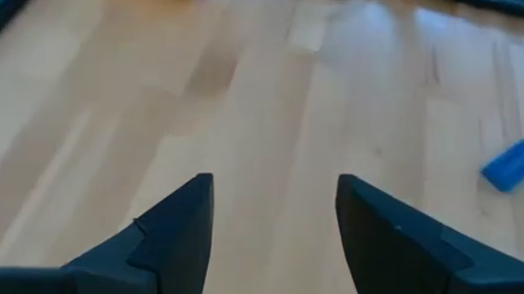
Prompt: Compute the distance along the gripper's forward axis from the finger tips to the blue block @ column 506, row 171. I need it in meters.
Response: about 0.285 m

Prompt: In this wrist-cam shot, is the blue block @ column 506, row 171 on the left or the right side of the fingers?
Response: right

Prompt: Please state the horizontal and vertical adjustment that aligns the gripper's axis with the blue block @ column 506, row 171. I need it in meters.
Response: right 0.279 m, down 0.133 m

